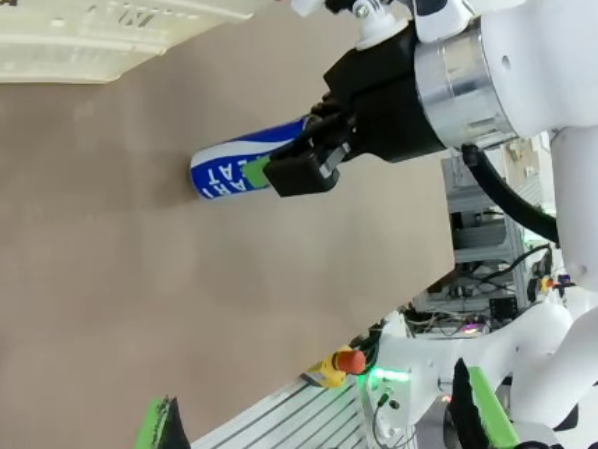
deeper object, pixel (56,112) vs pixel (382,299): Pixel (382,299)
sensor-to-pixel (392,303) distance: 81.0 centimetres
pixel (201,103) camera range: 50.9 centimetres
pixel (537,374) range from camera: 74.8 centimetres
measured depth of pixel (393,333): 104.6 centimetres
